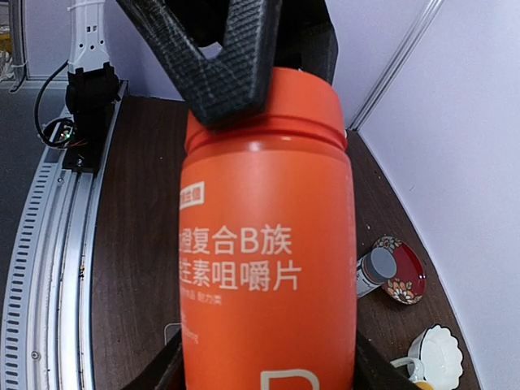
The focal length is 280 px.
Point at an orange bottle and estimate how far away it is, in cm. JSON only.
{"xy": [268, 231], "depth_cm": 5.7}
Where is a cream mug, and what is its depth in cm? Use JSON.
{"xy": [418, 374], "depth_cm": 26.5}
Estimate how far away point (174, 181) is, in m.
0.46
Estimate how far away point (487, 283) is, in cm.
45.8
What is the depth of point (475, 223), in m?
0.51
